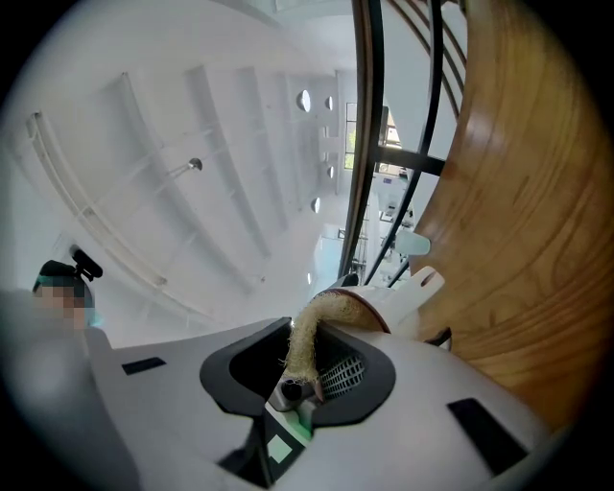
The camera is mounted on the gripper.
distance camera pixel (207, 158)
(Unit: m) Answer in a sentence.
I'd estimate 2.22 meters.
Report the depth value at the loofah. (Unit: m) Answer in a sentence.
It's about 0.09 meters away.
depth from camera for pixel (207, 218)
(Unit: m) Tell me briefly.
Approximately 2.58 meters.
